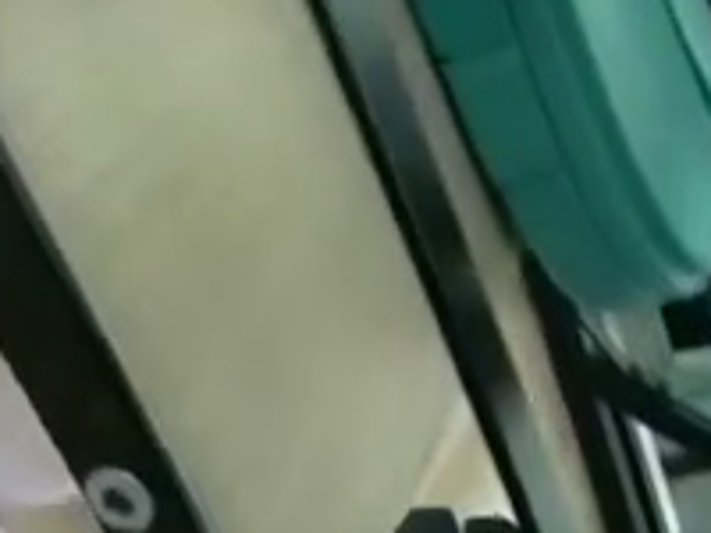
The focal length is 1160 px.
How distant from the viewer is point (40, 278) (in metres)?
0.12

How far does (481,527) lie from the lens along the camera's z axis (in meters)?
0.10

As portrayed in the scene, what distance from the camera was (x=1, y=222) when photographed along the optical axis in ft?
0.37

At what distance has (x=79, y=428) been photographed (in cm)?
12.1
